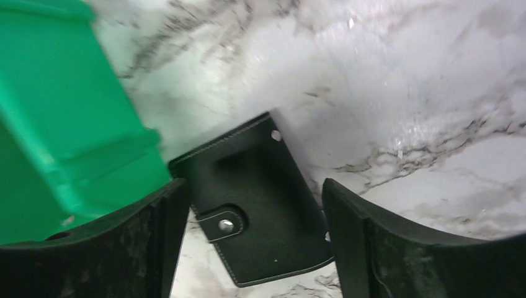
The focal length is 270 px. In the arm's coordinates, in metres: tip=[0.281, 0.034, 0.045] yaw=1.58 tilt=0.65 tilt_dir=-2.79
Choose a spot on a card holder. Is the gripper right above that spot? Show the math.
Card holder: pixel (254, 206)
Going straight down, the gripper lands at: (262, 174)
Error right in the image ≈ -0.005 m
Error up in the image ≈ -0.021 m
Image right, in the arm's axes = (cos(yaw), sin(yaw)) = (cos(1.58), sin(1.58)) = (-0.009, 1.000)
Image up, in the arm's axes = (-sin(yaw), cos(yaw)) = (-1.000, -0.009)
Move = error right · image right + error up · image up = -0.005 · (-0.009, 1.000) + (-0.021) · (-1.000, -0.009) = (0.021, -0.005) m
Target = tip + move = (0.281, 0.034) + (0.021, -0.005) = (0.302, 0.029) m
Length of the move = √(0.021² + (-0.005)²) = 0.022 m
Lined up (within 0.02 m)? 0.022 ≥ 0.02, so no
